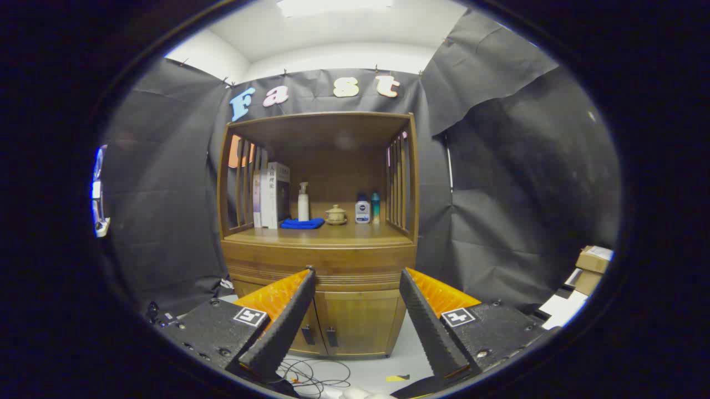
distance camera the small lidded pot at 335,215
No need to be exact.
I'd estimate 0.70 metres.
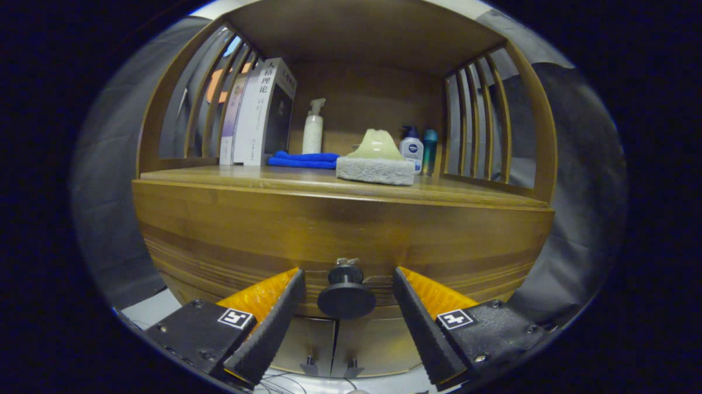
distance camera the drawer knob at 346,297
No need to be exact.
I'd estimate 0.11 metres.
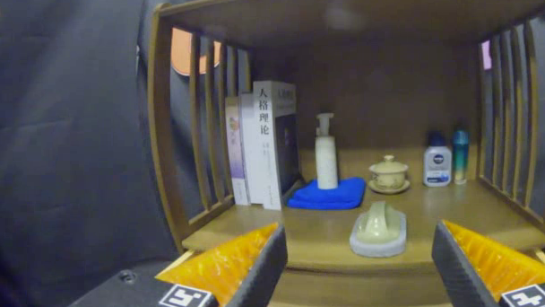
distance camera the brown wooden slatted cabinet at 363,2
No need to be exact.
I'd estimate 0.32 metres.
